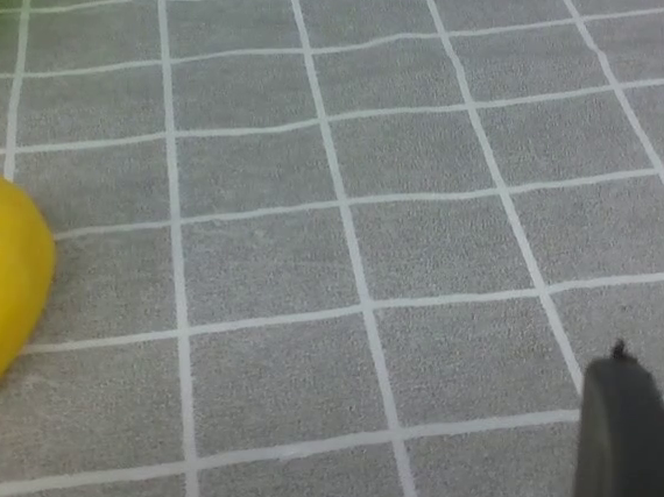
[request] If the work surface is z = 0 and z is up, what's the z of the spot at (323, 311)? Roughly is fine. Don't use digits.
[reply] Zero inches
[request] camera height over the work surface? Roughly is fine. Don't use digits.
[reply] Eight inches
